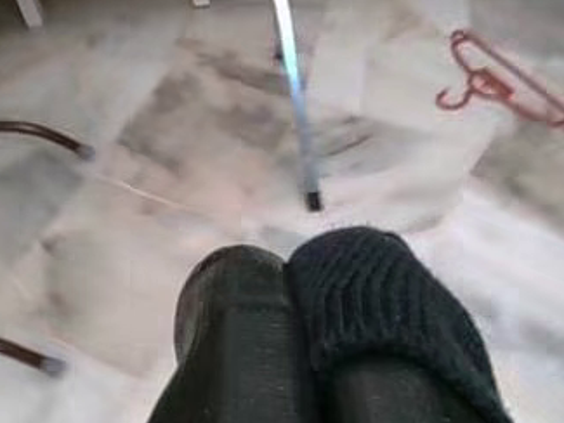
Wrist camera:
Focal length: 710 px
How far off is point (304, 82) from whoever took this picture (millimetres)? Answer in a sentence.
From the look of it, point (304, 82) is 1359 mm from the camera.

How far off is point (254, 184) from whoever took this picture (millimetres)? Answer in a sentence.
From the look of it, point (254, 184) is 1173 mm from the camera.

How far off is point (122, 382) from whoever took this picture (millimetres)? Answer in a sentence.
From the look of it, point (122, 382) is 926 mm from the camera.

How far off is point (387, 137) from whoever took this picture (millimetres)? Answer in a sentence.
From the look of it, point (387, 137) is 1227 mm from the camera.

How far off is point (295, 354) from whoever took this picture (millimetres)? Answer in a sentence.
From the look of it, point (295, 354) is 69 mm from the camera.

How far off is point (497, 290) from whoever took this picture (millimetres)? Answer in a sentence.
From the look of it, point (497, 290) is 989 mm from the camera.

